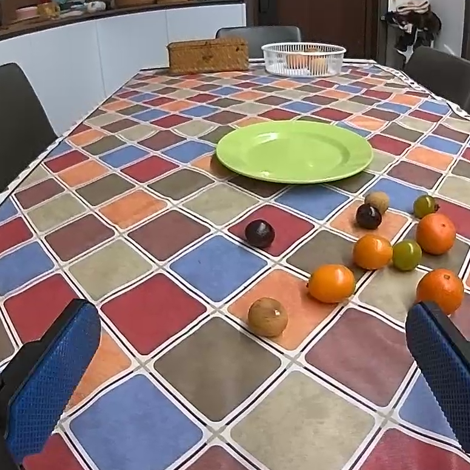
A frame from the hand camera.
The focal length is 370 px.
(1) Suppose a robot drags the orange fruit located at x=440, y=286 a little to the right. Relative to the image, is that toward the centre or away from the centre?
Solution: away from the centre
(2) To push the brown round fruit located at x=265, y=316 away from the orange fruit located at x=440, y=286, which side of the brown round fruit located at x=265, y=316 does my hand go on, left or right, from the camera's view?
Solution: right
